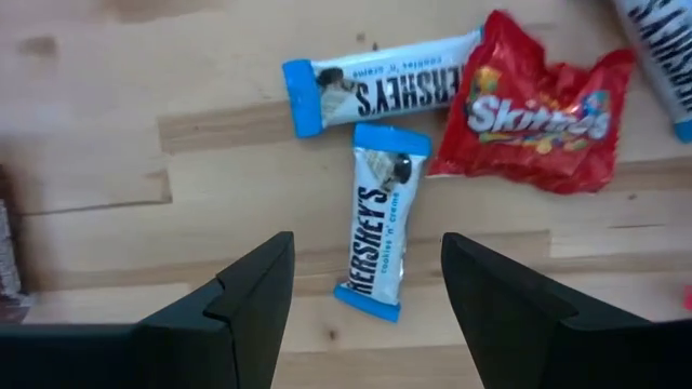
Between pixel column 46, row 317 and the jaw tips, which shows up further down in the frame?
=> Pixel column 46, row 317
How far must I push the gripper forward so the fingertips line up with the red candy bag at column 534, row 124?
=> ~4.2 cm
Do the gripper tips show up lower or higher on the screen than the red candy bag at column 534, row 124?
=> Lower
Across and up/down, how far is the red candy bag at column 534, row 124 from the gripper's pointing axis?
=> Right: 6.4 cm, up: 3.2 cm
